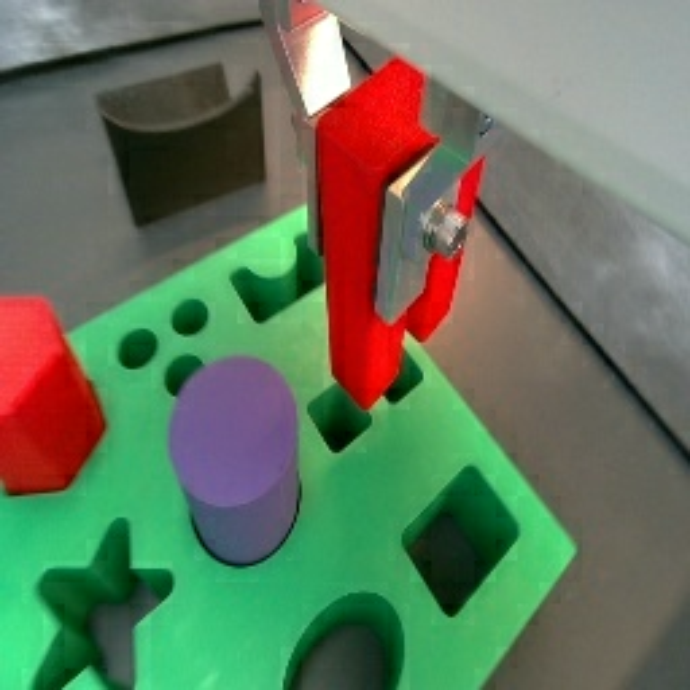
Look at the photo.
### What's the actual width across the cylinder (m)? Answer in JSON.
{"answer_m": 0.044}

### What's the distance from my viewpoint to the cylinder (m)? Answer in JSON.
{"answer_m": 0.163}

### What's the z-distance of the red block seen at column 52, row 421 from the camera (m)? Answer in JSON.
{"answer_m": 0.179}

